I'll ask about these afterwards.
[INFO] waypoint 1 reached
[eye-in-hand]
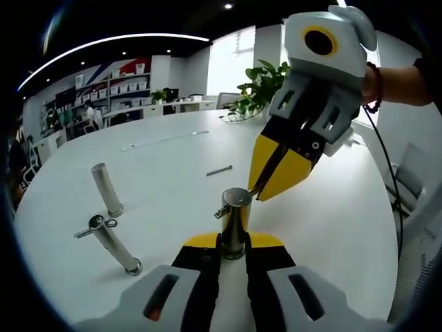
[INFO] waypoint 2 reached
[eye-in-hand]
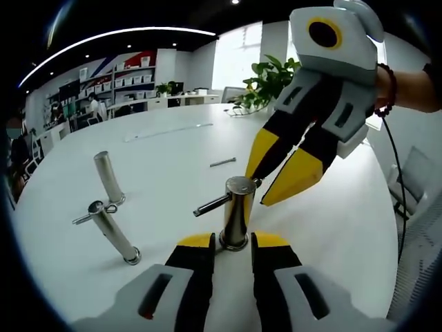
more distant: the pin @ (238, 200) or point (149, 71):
Point (149, 71)
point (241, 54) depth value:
279.1 cm
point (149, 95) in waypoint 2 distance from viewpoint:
396.1 cm
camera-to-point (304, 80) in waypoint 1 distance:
10.6 cm
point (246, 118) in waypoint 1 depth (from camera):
75.9 cm
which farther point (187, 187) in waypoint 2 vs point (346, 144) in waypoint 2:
Point (187, 187) in waypoint 2
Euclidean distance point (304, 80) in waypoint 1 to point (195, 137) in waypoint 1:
36.4 cm
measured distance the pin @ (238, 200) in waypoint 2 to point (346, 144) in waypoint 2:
8.2 cm
